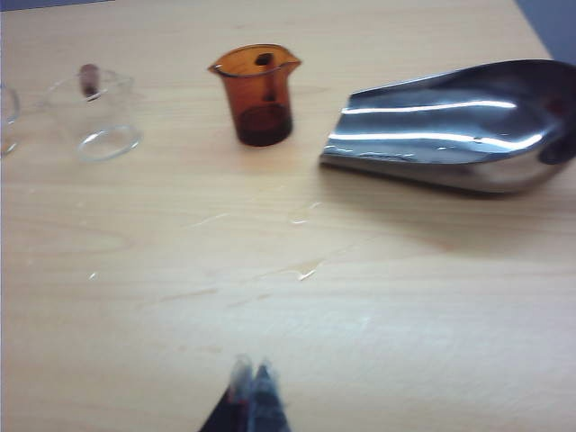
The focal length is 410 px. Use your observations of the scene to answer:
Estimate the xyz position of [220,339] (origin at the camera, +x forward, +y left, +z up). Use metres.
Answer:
(0.213, 0.038, -0.065)

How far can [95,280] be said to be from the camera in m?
0.25

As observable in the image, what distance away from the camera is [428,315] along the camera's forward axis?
208 mm

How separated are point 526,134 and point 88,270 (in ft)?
0.96

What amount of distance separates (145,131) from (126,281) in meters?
0.18

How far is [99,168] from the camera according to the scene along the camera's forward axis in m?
0.34

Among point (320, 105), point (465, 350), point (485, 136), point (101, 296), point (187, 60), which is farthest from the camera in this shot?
point (187, 60)

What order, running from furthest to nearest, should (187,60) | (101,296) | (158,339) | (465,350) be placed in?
(187,60) → (101,296) → (158,339) → (465,350)

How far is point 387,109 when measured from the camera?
12.30 inches

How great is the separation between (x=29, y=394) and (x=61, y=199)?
0.16m

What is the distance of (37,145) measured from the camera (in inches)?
15.16

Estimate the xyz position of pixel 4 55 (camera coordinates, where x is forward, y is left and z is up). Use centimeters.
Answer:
(59.4, 41.9, 23.2)

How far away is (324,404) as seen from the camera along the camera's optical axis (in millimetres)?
183

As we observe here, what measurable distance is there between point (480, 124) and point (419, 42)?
0.20 m

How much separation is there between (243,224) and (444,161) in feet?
0.43

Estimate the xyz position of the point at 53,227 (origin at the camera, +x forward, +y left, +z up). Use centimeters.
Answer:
(29.5, 17.2, -0.9)

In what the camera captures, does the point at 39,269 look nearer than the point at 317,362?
No

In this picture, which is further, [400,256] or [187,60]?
[187,60]

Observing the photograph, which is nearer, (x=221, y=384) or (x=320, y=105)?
(x=221, y=384)

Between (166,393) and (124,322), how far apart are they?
53 mm

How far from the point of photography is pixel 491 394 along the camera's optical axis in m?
0.18

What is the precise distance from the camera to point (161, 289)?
243 mm

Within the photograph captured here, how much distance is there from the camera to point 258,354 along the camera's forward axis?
20.5 centimetres
